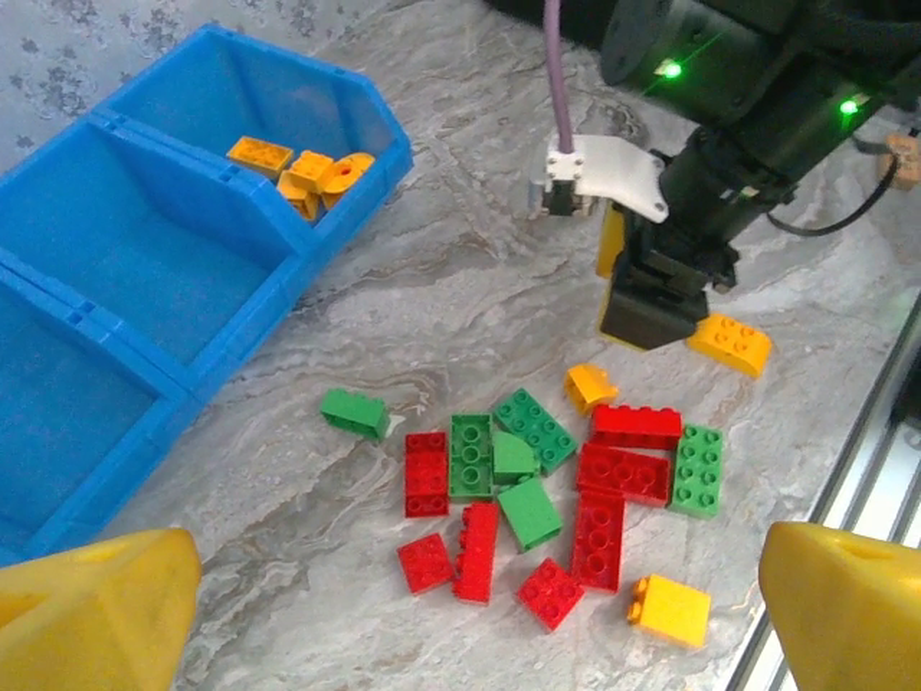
**Tell me how to nudge the arm so it's aiming right at the red lego seen at (551, 590).
[a] right: 0.05 metres and down: 0.22 metres
[b] left: 0.05 metres and up: 0.22 metres
[c] right: 0.05 metres and up: 0.22 metres
[d] left: 0.05 metres and down: 0.22 metres**
a

**Do you know how far the fingertips are from the green brick seen at (520, 413)?
[a] 0.59 metres
[b] 0.35 metres
[c] 1.01 metres**
b

**Is the green lego seen at (698, 459) left or right of the robot hand?
[a] left
[b] right**
b

**Does the TCP fall short of the green lego seen at (698, 459) after 0.18 metres along its heading?
[a] Yes
[b] No**
a

**Robot self-check: advance 0.09 metres in gripper direction; still short of the red lego seen at (551, 590)?
[a] Yes
[b] No**
a

